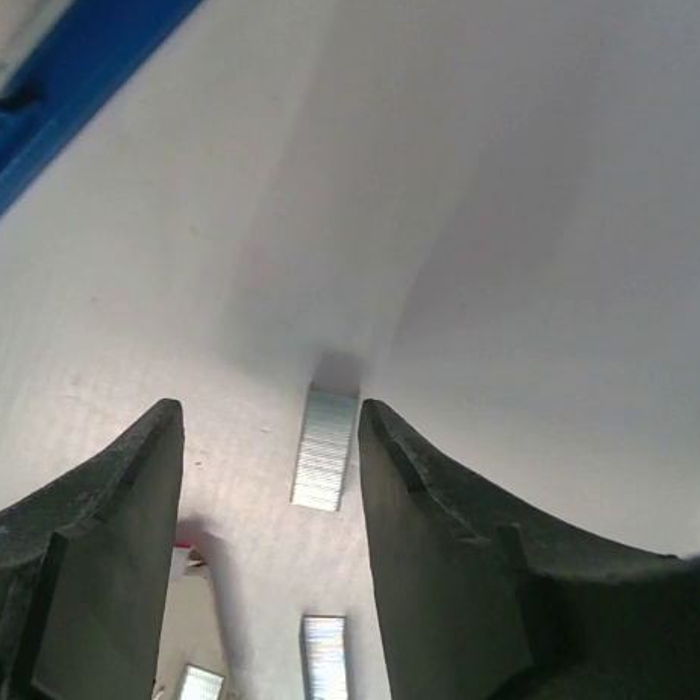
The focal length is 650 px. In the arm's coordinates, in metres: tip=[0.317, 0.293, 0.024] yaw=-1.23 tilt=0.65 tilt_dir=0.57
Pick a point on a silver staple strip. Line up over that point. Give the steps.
Silver staple strip: pixel (328, 408)
Where the gripper would land: (283, 385)
Error right in the picture ≈ 0.012 m
Error up in the picture ≈ -0.006 m
Picture right, in the arm's axes = (cos(yaw), sin(yaw)) = (cos(-1.23), sin(-1.23)) = (0.334, -0.942)
Picture up, in the arm's axes = (-sin(yaw), cos(yaw)) = (0.942, 0.334)
Move = error right × picture right + error up × picture up = 0.012 × (0.334, -0.942) + (-0.006) × (0.942, 0.334) = (-0.002, -0.013) m
Goal = tip + move = (0.317, 0.293) + (-0.002, -0.013) = (0.315, 0.280) m
Length of the move = √((-0.002)² + (-0.013)²) = 0.013 m
Lined up before moving (within 0.02 m)? 0.013 < 0.02, so yes
